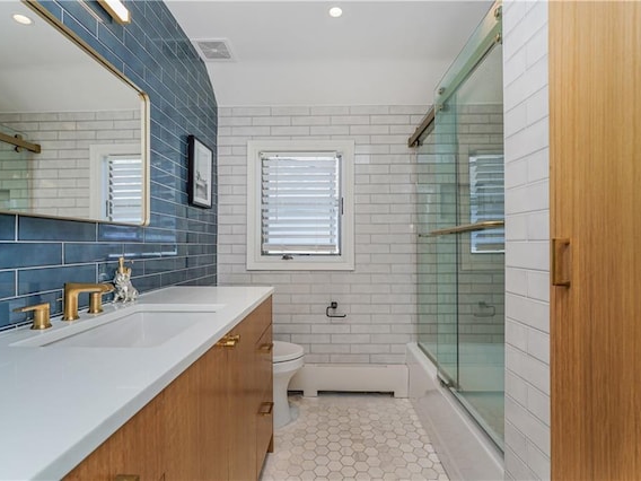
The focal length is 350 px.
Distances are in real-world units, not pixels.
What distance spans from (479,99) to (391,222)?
4.16 ft

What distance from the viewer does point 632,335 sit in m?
0.68

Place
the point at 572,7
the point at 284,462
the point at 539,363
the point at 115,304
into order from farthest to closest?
1. the point at 284,462
2. the point at 115,304
3. the point at 539,363
4. the point at 572,7

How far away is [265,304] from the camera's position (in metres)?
1.78

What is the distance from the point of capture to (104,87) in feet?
4.46

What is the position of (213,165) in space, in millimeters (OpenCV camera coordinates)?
(-839, -589, 2730)

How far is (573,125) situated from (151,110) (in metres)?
1.73

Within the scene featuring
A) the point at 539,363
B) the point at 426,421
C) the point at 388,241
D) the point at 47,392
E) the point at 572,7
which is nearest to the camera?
the point at 47,392

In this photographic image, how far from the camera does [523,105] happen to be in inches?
44.1

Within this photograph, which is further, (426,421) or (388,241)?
(388,241)

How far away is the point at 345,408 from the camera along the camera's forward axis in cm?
253

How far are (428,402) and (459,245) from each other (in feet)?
3.34

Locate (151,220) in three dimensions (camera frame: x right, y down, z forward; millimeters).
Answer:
(-851, -100, 1746)

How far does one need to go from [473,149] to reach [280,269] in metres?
1.65

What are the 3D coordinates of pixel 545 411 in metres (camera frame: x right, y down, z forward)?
(0.63, 0.48, 0.99)

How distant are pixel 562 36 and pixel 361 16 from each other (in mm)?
1566

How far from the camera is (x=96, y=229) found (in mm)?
1333

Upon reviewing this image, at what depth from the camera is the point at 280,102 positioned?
2796 mm

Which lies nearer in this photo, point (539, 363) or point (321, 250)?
point (539, 363)

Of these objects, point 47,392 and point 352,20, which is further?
point 352,20

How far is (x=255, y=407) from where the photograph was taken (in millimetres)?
1536

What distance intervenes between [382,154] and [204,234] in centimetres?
151

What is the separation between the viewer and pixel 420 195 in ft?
8.93
